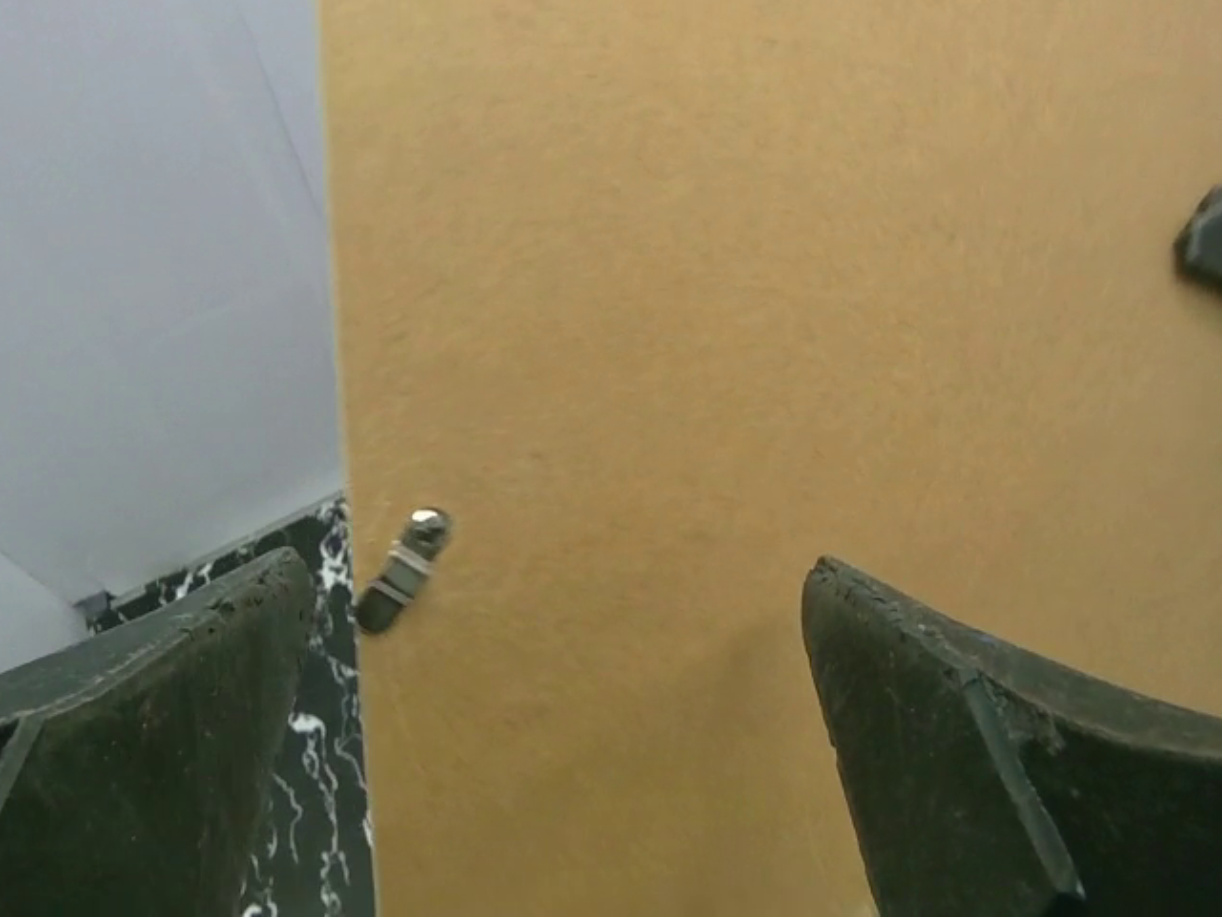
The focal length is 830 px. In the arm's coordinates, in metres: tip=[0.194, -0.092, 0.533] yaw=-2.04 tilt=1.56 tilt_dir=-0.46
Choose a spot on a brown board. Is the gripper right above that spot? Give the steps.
Brown board: at (770, 316)
Going straight down, the gripper lands at: (556, 569)
Gap right in the picture: about 0.046 m
Gap up in the picture: about 0.053 m
Picture right, in the arm's axes = (cos(yaw), sin(yaw)) = (cos(-2.04), sin(-2.04)) = (-0.452, -0.892)
Picture up, in the arm's axes = (-sin(yaw), cos(yaw)) = (0.892, -0.452)
Move = gap right * picture right + gap up * picture up = 0.046 * (-0.452, -0.892) + 0.053 * (0.892, -0.452) = (0.026, -0.065) m
Target = tip + move = (0.194, -0.092) + (0.026, -0.065) = (0.220, -0.157) m
Distance to move = sqrt(0.026^2 + (-0.065)^2) = 0.070 m
Lined up (within 0.02 m)? 0.070 >= 0.02, so no
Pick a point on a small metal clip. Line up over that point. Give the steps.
Small metal clip: at (394, 587)
Going straight down, the gripper lands at: (556, 569)
Gap right in the picture: about -0.027 m
Gap up in the picture: about -0.007 m
Picture right, in the arm's axes = (cos(yaw), sin(yaw)) = (cos(-2.04), sin(-2.04)) = (-0.452, -0.892)
Picture up, in the arm's axes = (-sin(yaw), cos(yaw)) = (0.892, -0.452)
Move = gap right * picture right + gap up * picture up = -0.027 * (-0.452, -0.892) + (-0.007) * (0.892, -0.452) = (0.006, 0.027) m
Target = tip + move = (0.194, -0.092) + (0.006, 0.027) = (0.200, -0.065) m
Distance to move = sqrt(0.006^2 + 0.027^2) = 0.028 m
Lined up to begin with (within 0.02 m)? 0.028 >= 0.02, so no
